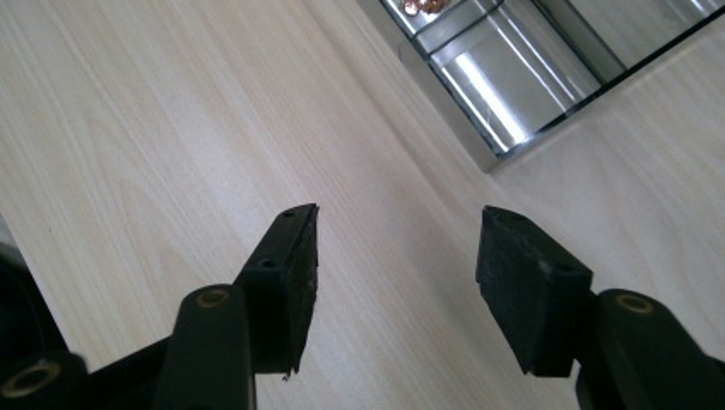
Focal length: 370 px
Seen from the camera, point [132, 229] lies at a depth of 19 cm.
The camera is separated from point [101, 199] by 19 cm.
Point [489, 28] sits 17 cm from the camera.
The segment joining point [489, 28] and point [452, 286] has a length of 12 cm.
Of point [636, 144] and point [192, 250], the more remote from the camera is point [192, 250].
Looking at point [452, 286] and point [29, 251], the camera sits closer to point [452, 286].
